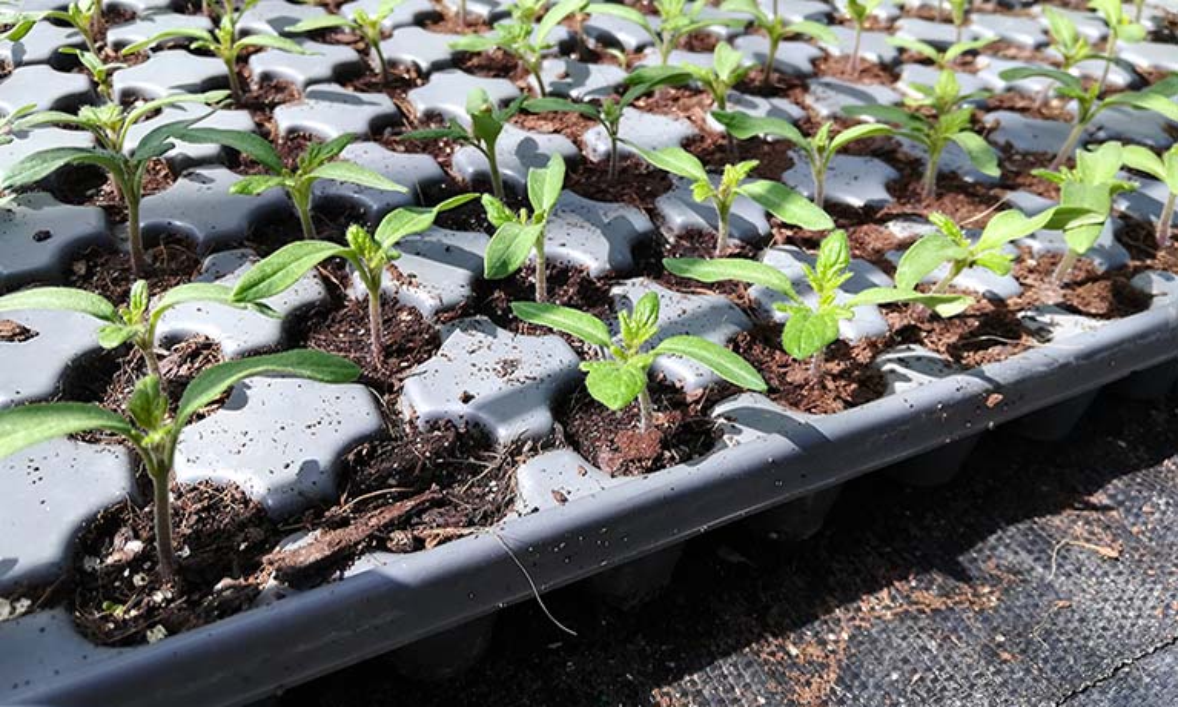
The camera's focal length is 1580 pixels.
Of the green leaf at pixel (x=261, y=366) and the seedling at pixel (x=825, y=298), the one sitting further away is the seedling.
In camera coordinates, the hairy stem at pixel (x=163, y=526) has a depth of 254 millimetres.
The image puts the surface at (x=450, y=94) at a depth of 408 millimetres.
